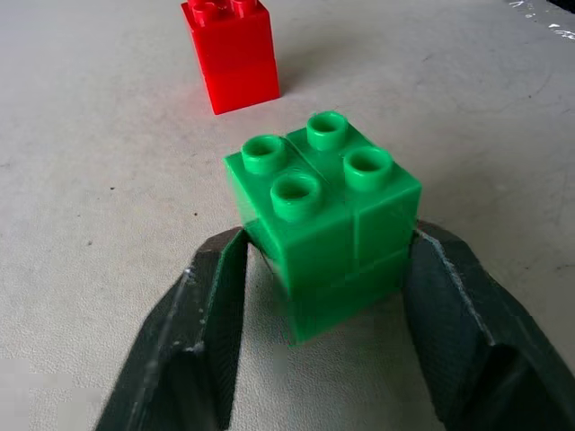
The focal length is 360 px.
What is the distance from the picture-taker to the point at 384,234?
8.1 cm

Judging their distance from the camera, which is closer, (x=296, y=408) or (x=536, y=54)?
(x=296, y=408)

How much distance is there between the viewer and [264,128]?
0.514ft

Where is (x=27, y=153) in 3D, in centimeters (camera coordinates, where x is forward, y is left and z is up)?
(16.1, 12.1, 3.0)

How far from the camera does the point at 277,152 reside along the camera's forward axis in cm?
8.4

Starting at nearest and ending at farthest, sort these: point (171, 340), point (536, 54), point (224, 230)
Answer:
point (171, 340), point (224, 230), point (536, 54)

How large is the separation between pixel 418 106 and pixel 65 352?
159 millimetres

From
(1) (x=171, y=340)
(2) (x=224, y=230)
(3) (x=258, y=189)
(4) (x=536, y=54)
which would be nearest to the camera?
(1) (x=171, y=340)

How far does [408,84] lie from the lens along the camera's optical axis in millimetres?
166

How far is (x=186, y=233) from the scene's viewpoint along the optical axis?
4.79 inches

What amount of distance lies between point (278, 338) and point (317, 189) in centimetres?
4.4

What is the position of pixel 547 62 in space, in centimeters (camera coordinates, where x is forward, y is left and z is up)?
(16.8, -12.5, 7.5)

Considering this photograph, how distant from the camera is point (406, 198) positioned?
0.251 ft

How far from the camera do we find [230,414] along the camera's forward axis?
0.245ft

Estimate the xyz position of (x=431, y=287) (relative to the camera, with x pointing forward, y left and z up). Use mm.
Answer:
(77, -31, -16)

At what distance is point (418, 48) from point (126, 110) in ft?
0.507

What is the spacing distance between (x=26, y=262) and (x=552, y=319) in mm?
162

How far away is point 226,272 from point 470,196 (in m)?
0.088

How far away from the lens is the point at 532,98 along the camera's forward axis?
0.152m

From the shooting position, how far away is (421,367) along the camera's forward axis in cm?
8.3

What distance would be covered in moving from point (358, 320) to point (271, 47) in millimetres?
118

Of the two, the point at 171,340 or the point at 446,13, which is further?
the point at 446,13

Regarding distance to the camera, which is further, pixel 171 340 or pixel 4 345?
pixel 4 345
